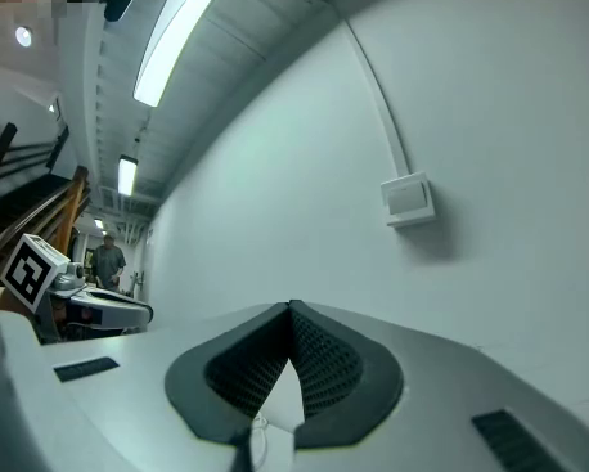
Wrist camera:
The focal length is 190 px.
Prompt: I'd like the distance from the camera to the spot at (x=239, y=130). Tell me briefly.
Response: Approximately 983 mm.

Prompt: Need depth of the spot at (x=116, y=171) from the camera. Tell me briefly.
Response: 2163 mm, roughly.

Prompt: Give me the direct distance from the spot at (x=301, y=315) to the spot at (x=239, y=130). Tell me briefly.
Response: 1135 mm or so.

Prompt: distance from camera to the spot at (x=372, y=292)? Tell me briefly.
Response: Looks like 383 mm.

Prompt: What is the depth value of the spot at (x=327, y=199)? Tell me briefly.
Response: The spot at (x=327, y=199) sits about 494 mm away.

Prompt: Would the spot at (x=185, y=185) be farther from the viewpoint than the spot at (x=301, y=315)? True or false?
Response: true

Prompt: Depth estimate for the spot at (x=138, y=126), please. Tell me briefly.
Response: Approximately 1458 mm.

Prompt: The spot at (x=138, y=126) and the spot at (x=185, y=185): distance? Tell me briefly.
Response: Just about 879 mm.

